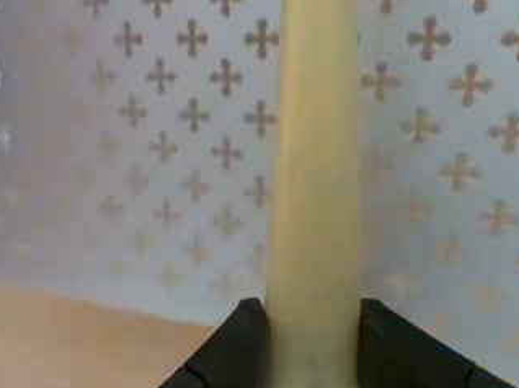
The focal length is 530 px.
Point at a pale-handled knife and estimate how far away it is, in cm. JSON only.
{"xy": [314, 180], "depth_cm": 9.3}
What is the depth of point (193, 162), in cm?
12.1
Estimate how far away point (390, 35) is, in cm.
9.7
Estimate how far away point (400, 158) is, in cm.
10.3
